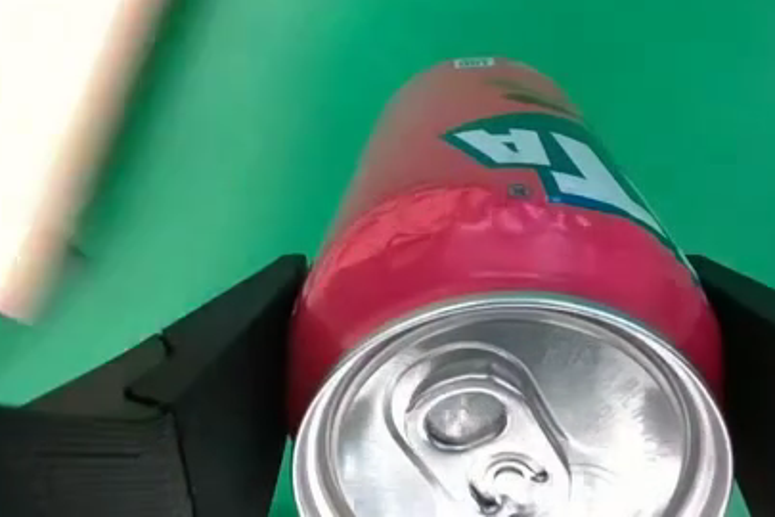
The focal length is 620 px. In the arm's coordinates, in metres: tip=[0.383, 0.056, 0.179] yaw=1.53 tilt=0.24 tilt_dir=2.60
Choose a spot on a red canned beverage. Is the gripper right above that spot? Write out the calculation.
Red canned beverage: pixel (500, 242)
Spot straight below the gripper: (494, 288)
Error right in the picture ≈ -0.006 m
Error up in the picture ≈ 0.016 m
Picture right, in the arm's axes = (cos(yaw), sin(yaw)) = (cos(1.53), sin(1.53)) = (0.041, 0.999)
Picture up, in the arm's axes = (-sin(yaw), cos(yaw)) = (-0.999, 0.041)
Move = error right · picture right + error up · picture up = -0.006 · (0.041, 0.999) + 0.016 · (-0.999, 0.041) = (-0.016, -0.005) m
Goal = tip + move = (0.383, 0.056) + (-0.016, -0.005) = (0.367, 0.051) m
Distance to move = √((-0.016)² + (-0.005)²) = 0.017 m
Lined up (within 0.02 m)? 0.017 < 0.02, so yes
